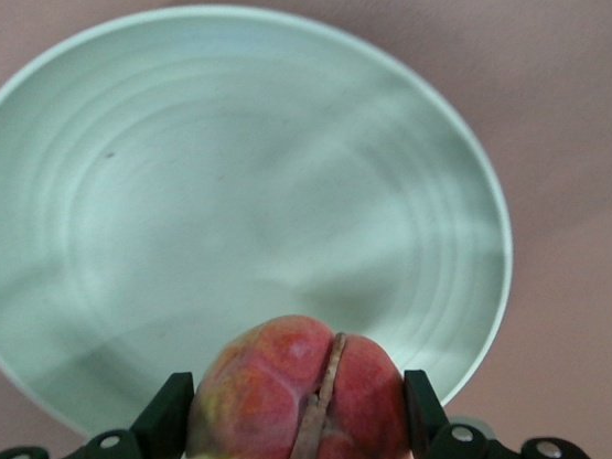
I want the one farther from the camera, the peach located at 297,411 or pixel 50,348. Answer: pixel 50,348
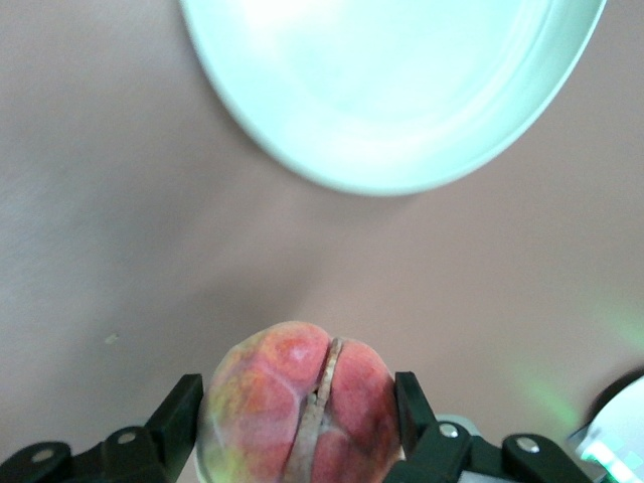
I want the one farther from the camera, the green plate located at 392,91 or the peach located at 302,404. Answer: green plate
